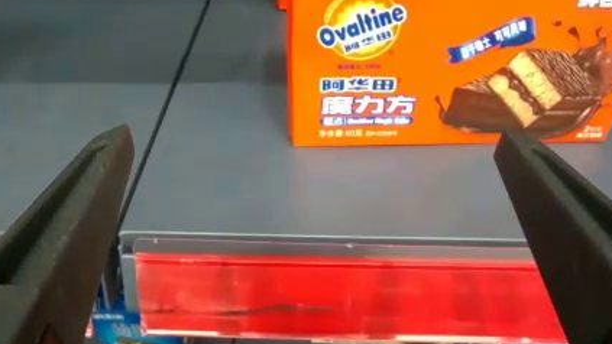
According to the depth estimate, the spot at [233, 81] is 325 millimetres from the camera.
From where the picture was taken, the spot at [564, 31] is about 239 millimetres away.
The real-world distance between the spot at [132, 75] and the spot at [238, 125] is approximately 100 millimetres.
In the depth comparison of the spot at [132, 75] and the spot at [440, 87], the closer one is the spot at [440, 87].
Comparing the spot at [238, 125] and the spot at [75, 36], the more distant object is the spot at [75, 36].
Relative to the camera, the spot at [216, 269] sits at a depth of 222 millimetres.
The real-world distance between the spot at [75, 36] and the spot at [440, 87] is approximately 294 millimetres.
